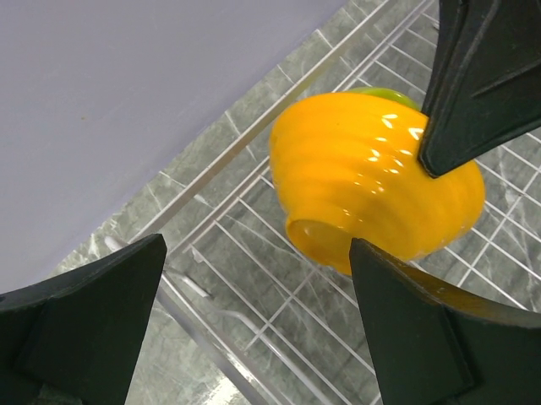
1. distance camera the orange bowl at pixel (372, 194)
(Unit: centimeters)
approximately 15 centimeters
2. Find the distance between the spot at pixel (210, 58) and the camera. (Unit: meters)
approximately 0.29 meters
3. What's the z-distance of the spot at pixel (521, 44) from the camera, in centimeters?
approximately 13 centimeters
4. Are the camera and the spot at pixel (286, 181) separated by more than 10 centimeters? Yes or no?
yes
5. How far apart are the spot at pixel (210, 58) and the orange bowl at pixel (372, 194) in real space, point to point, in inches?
approximately 8 inches
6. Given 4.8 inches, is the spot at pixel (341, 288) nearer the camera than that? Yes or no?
no
